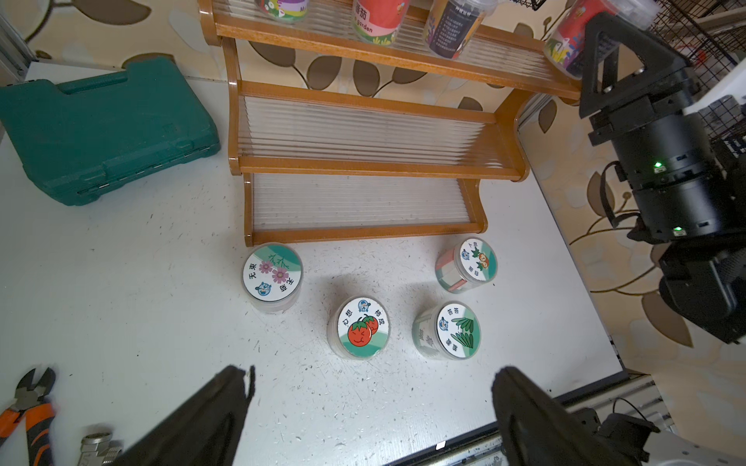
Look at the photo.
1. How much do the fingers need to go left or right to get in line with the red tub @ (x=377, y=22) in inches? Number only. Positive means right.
+0.2
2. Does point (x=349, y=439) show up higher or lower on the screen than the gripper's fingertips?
lower
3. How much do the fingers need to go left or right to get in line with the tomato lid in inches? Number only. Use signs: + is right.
-0.5
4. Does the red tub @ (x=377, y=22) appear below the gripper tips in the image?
no
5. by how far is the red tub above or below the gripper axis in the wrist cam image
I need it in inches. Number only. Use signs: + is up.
+5.8
